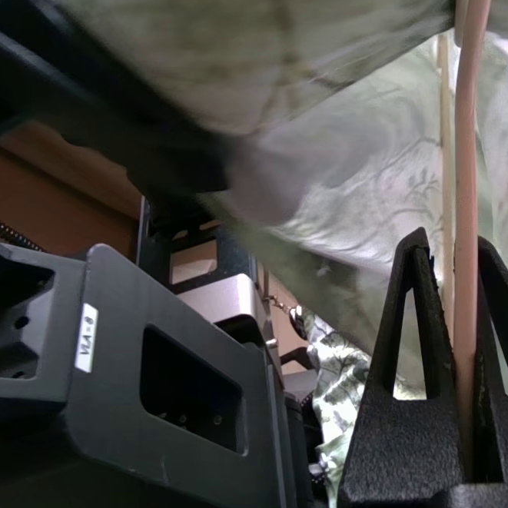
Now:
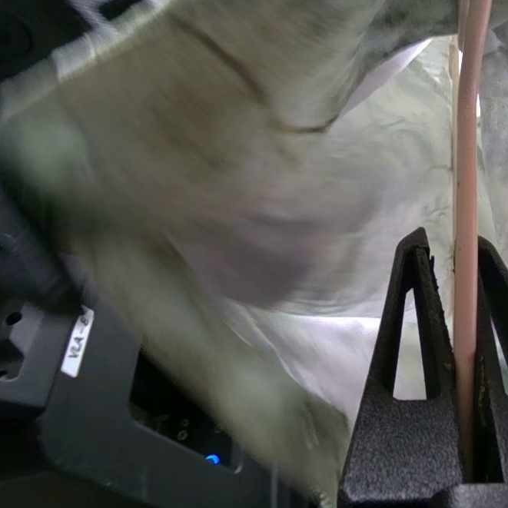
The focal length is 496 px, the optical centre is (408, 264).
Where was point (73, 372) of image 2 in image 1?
[86, 368]
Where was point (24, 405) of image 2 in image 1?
[46, 401]
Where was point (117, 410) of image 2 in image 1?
[131, 401]
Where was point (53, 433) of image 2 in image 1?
[77, 425]
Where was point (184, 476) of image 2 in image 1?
[198, 461]
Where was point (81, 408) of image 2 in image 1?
[98, 401]
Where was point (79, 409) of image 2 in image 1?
[97, 402]
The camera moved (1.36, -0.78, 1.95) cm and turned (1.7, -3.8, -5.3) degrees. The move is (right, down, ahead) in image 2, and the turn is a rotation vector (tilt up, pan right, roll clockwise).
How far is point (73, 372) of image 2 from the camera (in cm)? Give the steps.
Match in image 1: (86, 368)
Lens distortion: small
With the camera's turn undone = (86, 368) rotated by (-1.7, 3.8, 5.3) degrees = (121, 351)
Shift in x = 121 − 73 = 48 px
Pixels from centre = 121 − 408 = -287 px
Depth = (focal length × move right − pixels from centre × move ahead) ÷ shift = (496 × 1.36 − (-287) × 1.95) ÷ 48 = (674.56 − (-559.65)) ÷ 48 = 1234.21 ÷ 48 = 25.7 cm
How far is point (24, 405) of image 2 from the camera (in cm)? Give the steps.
Match in image 1: (46, 401)
Lens distortion: too large to triangulate
Estimated depth ≈ 23.3 cm
